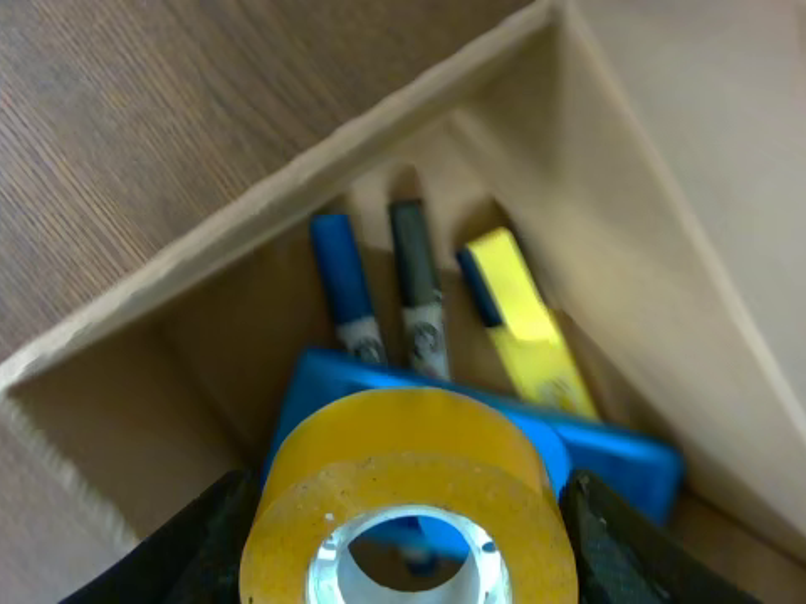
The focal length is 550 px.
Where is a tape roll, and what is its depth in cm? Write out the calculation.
Position in the image: (398, 453)
Opposite edges: (262, 495), (553, 495)
Span in the image = 553 - 262 = 291 px
Physical span ~ 4.2 cm
Depth = focal length * physical span / span in the image = 550 * 4.2 / 291 = 7.9 cm
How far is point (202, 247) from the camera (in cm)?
10.6
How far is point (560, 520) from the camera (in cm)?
7.7
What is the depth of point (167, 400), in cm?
17.3
